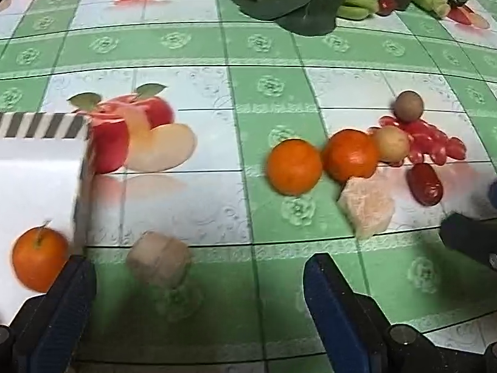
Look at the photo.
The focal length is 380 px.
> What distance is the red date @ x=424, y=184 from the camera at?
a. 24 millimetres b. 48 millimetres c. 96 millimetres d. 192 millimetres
d
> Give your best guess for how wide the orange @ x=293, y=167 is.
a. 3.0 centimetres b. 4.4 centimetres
a
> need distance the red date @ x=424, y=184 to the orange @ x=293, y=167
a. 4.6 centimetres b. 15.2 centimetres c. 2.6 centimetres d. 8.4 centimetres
d
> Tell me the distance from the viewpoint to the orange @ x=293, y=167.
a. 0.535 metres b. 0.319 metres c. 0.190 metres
c
